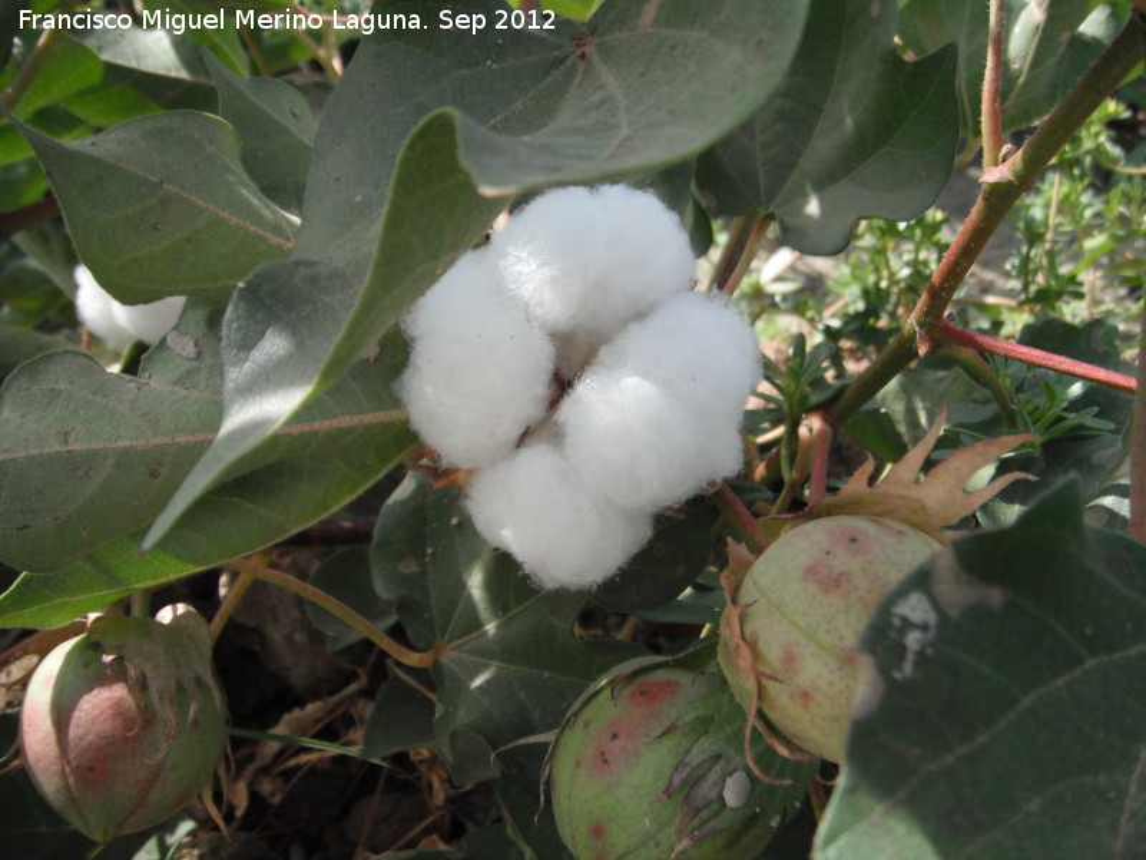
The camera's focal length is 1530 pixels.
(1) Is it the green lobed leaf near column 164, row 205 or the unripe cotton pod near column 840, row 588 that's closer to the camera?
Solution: the unripe cotton pod
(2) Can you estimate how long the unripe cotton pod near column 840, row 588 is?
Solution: 6 cm
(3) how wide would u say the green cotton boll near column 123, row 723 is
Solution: 4 cm
